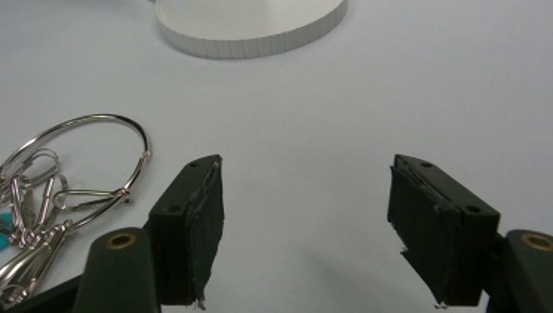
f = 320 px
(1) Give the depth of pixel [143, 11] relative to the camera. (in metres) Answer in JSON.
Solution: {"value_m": 0.308}
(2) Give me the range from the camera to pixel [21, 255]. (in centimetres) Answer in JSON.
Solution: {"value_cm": 14.3}
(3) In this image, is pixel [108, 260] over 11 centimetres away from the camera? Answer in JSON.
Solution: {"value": false}
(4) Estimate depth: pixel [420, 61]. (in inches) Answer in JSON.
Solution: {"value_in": 8.7}
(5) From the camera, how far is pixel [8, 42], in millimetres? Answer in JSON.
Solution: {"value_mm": 292}
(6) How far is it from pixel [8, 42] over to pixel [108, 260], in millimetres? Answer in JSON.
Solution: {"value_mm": 335}
